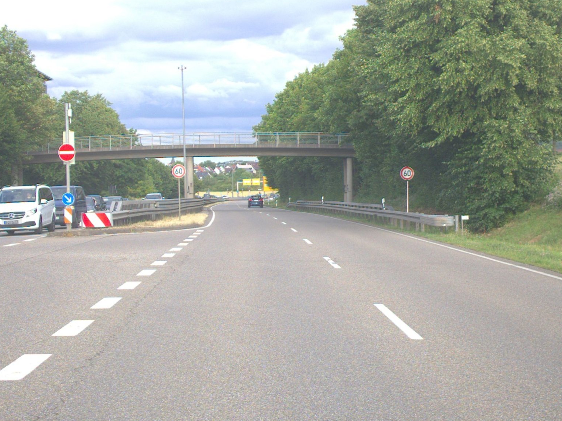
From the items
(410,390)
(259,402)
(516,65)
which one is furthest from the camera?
(516,65)

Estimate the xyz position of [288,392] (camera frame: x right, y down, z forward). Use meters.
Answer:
(0.06, 1.36, 9.39)

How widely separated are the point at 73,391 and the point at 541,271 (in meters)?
15.7

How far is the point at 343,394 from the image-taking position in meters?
9.40

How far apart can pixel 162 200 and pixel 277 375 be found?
5512 cm

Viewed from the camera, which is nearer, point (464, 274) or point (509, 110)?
point (464, 274)

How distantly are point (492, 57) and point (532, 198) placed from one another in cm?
561

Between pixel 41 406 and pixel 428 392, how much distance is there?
2.89 meters

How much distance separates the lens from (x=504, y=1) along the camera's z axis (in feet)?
157

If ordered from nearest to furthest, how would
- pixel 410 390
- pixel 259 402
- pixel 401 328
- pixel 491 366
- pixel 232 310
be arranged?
pixel 259 402
pixel 410 390
pixel 491 366
pixel 401 328
pixel 232 310

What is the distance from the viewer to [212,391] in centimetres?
956

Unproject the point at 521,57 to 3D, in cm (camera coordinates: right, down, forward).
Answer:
(861, -547, 4515)

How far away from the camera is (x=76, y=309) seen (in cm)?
1610

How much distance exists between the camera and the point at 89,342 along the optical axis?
495 inches

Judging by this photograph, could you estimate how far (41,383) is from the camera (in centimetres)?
982

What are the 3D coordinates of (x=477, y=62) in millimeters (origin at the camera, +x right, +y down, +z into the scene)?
(7585, -5695, 48525)

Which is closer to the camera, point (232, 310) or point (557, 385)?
point (557, 385)

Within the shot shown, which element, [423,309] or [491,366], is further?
[423,309]

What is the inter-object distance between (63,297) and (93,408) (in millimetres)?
9253

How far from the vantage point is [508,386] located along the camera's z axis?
9.96 m

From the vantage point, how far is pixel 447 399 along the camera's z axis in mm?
9206

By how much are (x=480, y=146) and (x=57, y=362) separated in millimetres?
38370

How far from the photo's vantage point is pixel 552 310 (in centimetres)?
1612
